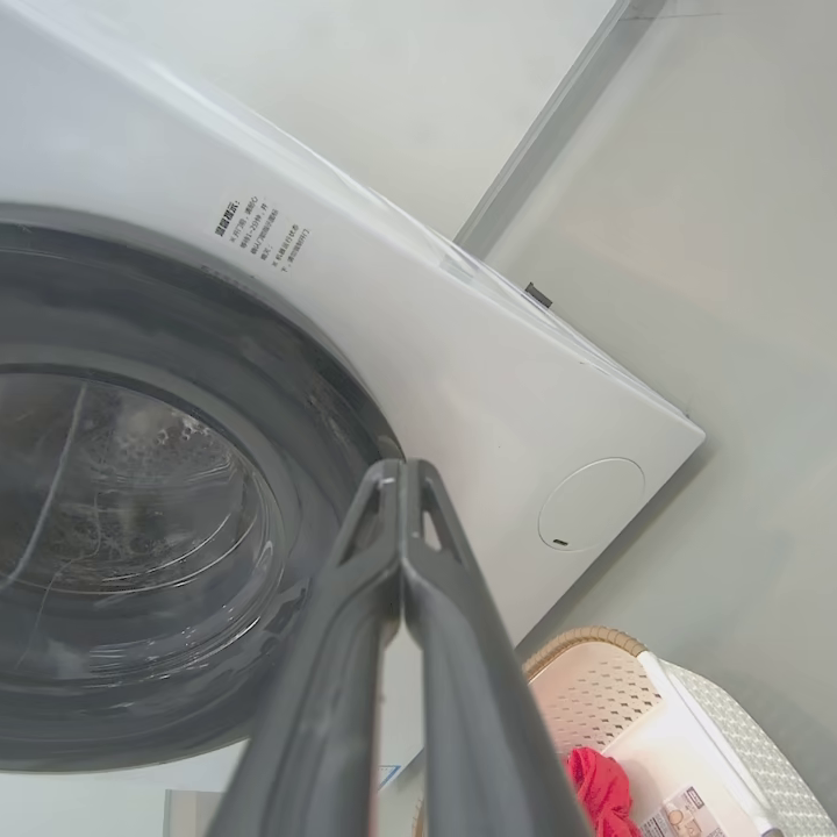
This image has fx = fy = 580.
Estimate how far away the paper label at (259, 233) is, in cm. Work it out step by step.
Physical span ≈ 3.6 cm
Edges: (244, 256), (278, 208)
Span in the image = √((278 − 244)² + (256 − 208)²) = 59 px
Distance = focal length × physical span ÷ span in the image = 580 × 3.6 ÷ 59 = 35.4 cm
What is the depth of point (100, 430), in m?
0.437
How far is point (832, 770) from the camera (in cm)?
39.7
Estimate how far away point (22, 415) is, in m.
0.410
